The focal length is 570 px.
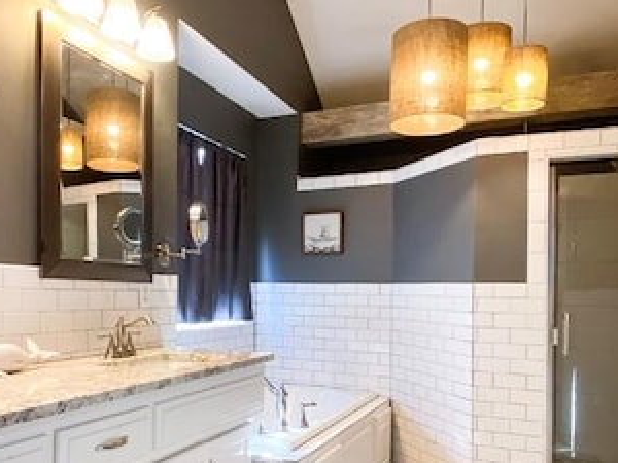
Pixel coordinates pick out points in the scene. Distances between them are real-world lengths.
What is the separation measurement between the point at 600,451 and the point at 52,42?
3435 millimetres

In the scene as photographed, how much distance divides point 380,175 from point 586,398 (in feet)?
6.24

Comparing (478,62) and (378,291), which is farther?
(378,291)

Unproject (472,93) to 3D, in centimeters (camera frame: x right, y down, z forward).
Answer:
(67, -55, 259)

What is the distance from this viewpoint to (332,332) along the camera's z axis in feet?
13.2

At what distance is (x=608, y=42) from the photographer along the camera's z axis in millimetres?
3962

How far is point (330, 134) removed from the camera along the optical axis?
4209mm

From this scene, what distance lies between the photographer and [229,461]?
6.56 feet

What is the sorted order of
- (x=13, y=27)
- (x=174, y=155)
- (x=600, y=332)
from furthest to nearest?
(x=600, y=332)
(x=174, y=155)
(x=13, y=27)

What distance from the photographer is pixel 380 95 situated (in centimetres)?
466

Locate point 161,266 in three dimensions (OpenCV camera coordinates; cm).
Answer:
(-69, 18, 258)

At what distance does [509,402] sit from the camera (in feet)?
9.76

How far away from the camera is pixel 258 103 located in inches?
160

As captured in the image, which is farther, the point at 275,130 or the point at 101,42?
the point at 275,130

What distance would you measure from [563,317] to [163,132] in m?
2.29

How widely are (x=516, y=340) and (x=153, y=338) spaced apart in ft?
6.12

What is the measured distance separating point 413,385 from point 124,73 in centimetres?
245

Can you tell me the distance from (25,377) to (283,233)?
9.26 ft

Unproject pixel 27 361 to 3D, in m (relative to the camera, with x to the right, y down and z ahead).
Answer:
(-0.89, 0.41, 1.68)

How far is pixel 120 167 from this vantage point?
238 centimetres

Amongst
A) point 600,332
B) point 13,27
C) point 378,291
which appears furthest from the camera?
point 378,291

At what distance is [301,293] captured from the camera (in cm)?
418

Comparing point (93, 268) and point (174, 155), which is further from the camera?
point (174, 155)
